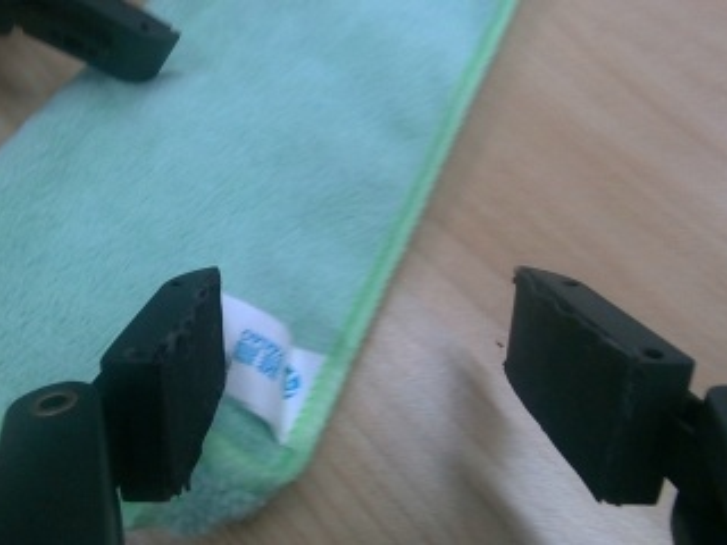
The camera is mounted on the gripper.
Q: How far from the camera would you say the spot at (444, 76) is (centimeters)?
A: 16.3
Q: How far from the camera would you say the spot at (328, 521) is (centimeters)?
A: 11.2
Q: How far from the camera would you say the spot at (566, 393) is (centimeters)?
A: 8.1
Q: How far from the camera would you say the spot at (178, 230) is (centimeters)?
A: 13.4
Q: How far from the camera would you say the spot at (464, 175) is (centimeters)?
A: 15.3
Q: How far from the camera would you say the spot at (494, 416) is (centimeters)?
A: 12.2
